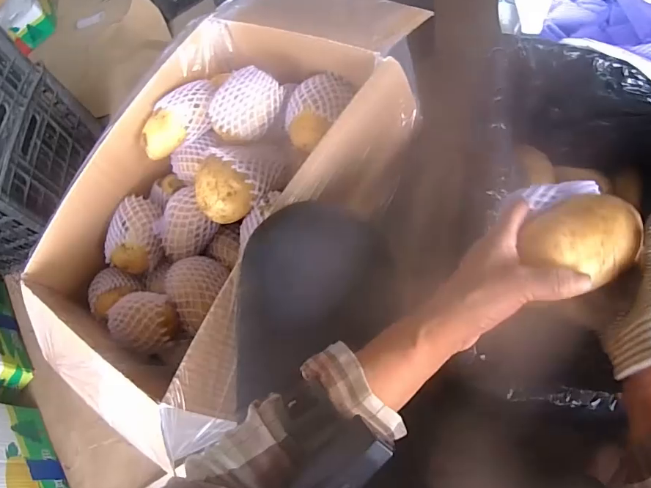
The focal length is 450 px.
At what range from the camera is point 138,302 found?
50.0cm

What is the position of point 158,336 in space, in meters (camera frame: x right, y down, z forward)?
(-0.200, 0.106, 0.502)

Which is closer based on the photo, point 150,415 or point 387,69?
point 150,415

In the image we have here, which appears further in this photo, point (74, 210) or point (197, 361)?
point (74, 210)

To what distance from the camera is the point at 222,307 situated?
41.5cm

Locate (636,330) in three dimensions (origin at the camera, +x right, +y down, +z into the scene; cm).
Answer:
(23.3, 6.0, 27.5)

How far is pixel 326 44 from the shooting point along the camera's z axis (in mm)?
536

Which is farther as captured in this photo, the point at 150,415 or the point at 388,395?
the point at 150,415

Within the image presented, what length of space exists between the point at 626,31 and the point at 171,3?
1117 mm

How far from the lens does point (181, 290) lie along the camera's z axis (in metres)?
0.54

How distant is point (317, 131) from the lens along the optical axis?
54.5 cm

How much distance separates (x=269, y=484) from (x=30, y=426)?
757mm

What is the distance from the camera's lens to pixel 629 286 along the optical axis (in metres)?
0.32

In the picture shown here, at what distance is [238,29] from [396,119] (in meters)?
0.28

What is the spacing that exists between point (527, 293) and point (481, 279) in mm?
36

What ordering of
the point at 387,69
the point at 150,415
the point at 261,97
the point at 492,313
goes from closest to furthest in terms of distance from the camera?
1. the point at 492,313
2. the point at 150,415
3. the point at 387,69
4. the point at 261,97

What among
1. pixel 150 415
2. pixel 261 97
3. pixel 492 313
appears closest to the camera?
pixel 492 313

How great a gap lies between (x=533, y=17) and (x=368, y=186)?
0.38 m

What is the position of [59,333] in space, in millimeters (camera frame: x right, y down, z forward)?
(-318, 97, 460)

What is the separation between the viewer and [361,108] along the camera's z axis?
0.47 meters

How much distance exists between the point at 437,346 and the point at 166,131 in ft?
1.47

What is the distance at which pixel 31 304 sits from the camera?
48.1 cm

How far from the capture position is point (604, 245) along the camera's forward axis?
29.6 cm
